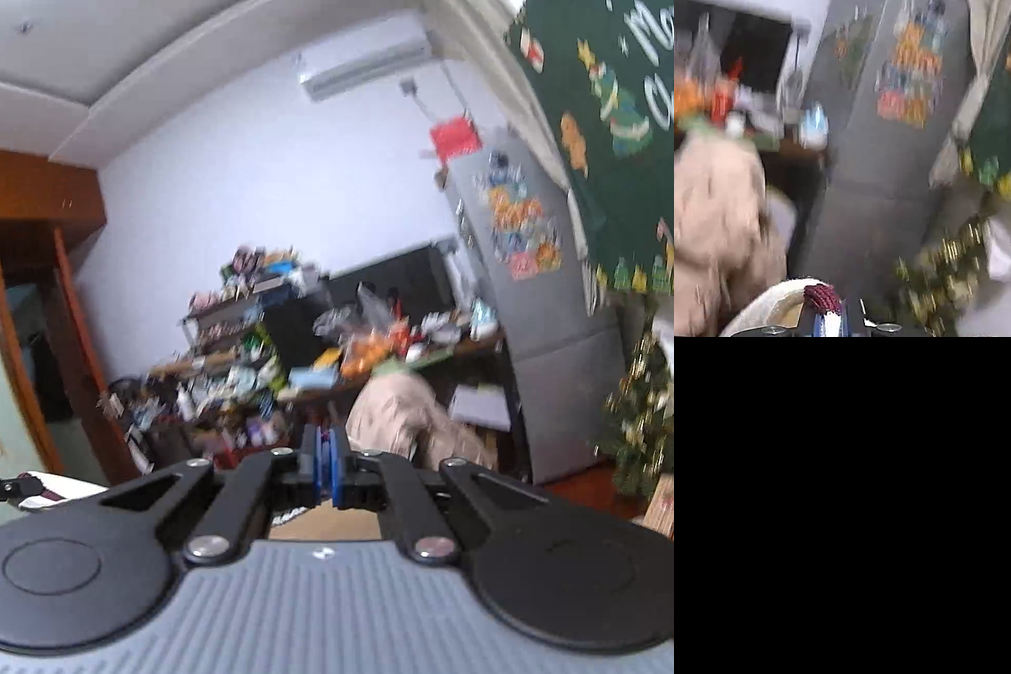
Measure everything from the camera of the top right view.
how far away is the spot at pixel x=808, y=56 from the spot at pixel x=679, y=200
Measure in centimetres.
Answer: 122.0 centimetres or so.
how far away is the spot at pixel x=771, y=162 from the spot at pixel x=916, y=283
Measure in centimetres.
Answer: 67.0 centimetres or so.
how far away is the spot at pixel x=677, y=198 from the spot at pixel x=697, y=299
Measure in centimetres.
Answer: 24.0 centimetres or so.
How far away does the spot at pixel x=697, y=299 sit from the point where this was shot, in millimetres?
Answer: The spot at pixel x=697, y=299 sits about 973 millimetres away.
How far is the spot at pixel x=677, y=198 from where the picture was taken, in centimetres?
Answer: The depth is 100.0 centimetres.
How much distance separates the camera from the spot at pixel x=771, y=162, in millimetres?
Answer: It's roughly 1567 millimetres from the lens.
